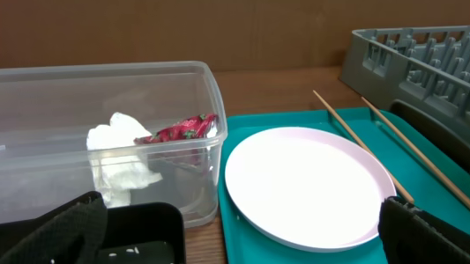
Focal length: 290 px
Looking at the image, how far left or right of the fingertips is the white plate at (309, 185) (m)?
0.075 meters right
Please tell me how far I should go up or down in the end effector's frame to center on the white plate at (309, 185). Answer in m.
0.156 meters down
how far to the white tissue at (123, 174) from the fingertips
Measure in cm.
17.7 centimeters
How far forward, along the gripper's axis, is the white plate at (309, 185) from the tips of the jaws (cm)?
18.7 centimeters
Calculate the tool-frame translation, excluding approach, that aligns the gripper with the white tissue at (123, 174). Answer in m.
0.101 meters left, 0.084 meters down
